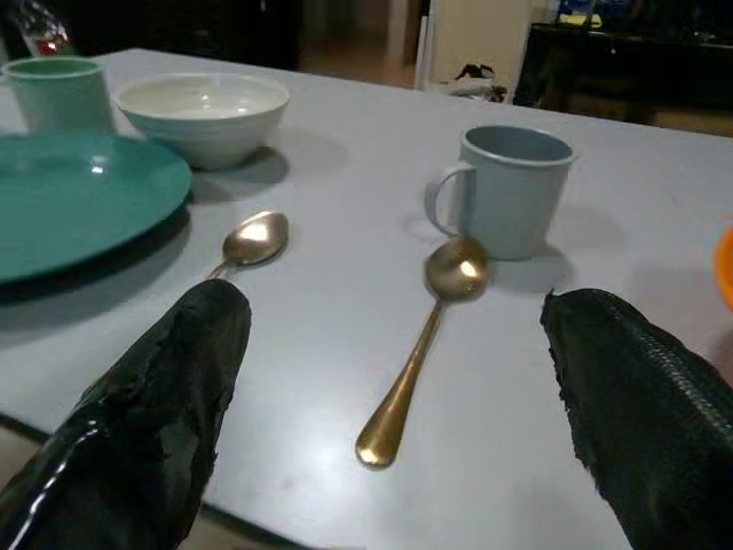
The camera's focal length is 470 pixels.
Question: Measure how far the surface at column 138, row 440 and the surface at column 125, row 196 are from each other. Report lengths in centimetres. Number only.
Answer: 35.5

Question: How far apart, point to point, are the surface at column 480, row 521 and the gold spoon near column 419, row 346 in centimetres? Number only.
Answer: 9.9

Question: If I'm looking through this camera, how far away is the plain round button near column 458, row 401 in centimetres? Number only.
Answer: not in frame

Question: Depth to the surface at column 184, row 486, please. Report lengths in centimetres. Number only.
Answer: 6.9

